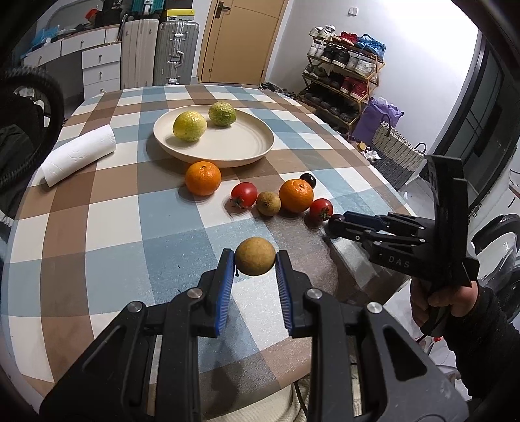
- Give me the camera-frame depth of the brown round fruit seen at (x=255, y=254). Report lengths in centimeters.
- It's about 11.6 centimeters away.
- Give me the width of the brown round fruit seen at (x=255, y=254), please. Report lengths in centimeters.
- Probably around 2.5 centimeters.
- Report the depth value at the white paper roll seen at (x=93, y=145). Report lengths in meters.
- I'd estimate 0.202 meters.
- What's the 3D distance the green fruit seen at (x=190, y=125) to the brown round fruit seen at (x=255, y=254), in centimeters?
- It comes to 22.3 centimeters.
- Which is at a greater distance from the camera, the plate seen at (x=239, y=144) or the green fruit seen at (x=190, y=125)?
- The plate.
